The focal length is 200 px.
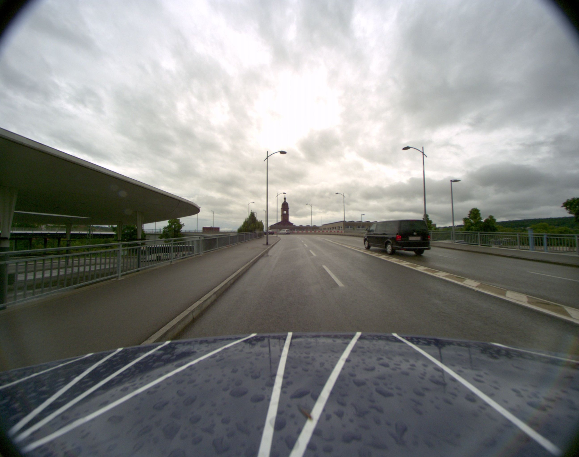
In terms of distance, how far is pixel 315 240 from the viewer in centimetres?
2517

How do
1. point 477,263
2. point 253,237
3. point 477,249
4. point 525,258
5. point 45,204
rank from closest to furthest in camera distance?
1. point 477,263
2. point 525,258
3. point 477,249
4. point 45,204
5. point 253,237

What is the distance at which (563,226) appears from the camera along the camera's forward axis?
6974 cm

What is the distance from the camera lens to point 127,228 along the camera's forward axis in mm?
52623

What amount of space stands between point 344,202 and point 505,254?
3165 cm

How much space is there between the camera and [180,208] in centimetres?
2005

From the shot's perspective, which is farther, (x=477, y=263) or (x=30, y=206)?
(x=30, y=206)

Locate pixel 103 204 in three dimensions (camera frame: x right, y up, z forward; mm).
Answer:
(-14100, 2001, 15299)

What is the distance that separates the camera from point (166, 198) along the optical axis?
16.3 metres

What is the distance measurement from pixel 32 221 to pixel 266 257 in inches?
1556

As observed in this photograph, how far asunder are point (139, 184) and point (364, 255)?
14659 millimetres

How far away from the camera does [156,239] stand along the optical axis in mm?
60226

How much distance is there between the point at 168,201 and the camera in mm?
17119

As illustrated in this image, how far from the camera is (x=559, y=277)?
22.2 ft

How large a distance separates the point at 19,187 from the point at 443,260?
71.0 feet

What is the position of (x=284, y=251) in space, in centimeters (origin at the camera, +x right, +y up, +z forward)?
(-48, -151, 1501)

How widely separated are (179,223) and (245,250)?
169ft

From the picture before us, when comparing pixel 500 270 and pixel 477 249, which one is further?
pixel 477 249

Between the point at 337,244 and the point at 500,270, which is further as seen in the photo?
the point at 337,244

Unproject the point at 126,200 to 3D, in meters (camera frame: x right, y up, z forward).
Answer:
(-11.83, 2.20, 14.61)

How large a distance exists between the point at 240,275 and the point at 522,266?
11787 mm

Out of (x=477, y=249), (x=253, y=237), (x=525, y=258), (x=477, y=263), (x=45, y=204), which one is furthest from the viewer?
(x=253, y=237)

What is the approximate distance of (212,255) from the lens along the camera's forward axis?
11.5 m
